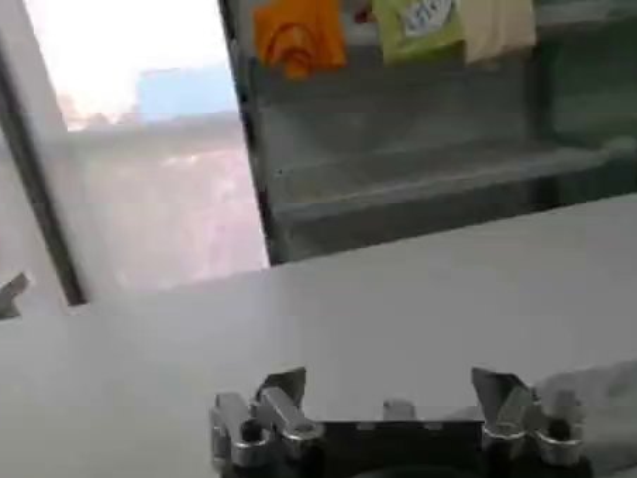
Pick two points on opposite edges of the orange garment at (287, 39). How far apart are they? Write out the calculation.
Physical span ≈ 18.4 cm
Edge pixels: (255, 41), (342, 36)
Span in the image = sqrt((342 - 255)^2 + (41 - 36)^2) = 87 px
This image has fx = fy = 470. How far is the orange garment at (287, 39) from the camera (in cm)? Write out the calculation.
Depth = focal length * physical span / span in the image = 470 * 18.4 / 87 = 99.4 cm
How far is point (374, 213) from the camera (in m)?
1.51
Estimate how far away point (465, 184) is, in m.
1.16
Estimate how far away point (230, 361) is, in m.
0.37
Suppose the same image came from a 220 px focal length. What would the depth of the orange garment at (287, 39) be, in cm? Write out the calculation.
Depth = focal length * physical span / span in the image = 220 * 18.4 / 87 = 46.5 cm
